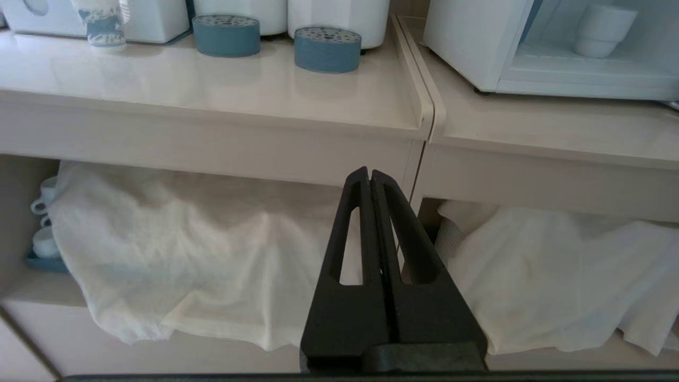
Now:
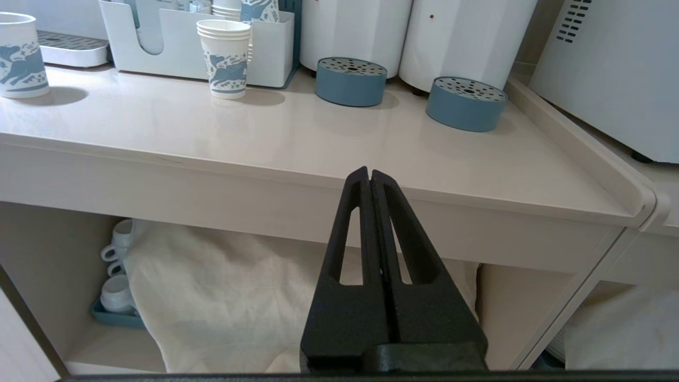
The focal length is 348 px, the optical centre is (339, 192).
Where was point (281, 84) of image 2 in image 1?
[163, 39]
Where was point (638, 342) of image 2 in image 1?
[510, 268]
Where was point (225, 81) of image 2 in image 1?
[98, 35]
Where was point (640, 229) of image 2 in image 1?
[428, 141]
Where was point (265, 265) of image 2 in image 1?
[169, 208]
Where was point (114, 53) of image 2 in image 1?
[7, 16]
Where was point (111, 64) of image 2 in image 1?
[7, 27]
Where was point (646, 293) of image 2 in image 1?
[505, 219]
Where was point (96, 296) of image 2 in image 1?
[29, 245]
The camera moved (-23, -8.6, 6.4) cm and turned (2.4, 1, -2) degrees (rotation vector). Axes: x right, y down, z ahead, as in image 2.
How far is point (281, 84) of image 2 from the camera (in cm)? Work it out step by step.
Match in image 1: (163, 39)
Lens distortion: small
Corrected for the turn = (163, 39) rotated by (-2.4, -1, 2) degrees = (164, 49)
Disparity in x = 164 - 281 = -117 px
Pixels from centre = 164 - 339 = -175 px
Depth = (focal length * move right - pixels from centre * move ahead) / disparity = (348 * (-23) - (-175) * 6.4) / (-117) = (-8004 - (-1120)) / (-117) = -6884 / (-117) = 58.8 cm
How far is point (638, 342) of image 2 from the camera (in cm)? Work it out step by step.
Match in image 1: (510, 268)
Lens distortion: small
Corrected for the turn = (510, 268) rotated by (-2.4, -1, 2) degrees = (501, 289)
Disparity in x = 501 - 638 = -137 px
Pixels from centre = 501 - 339 = 162 px
Depth = (focal length * move right - pixels from centre * move ahead) / disparity = (348 * (-23) - 162 * 6.4) / (-137) = (-8004 - 1036.8) / (-137) = -9040.8 / (-137) = 66.0 cm
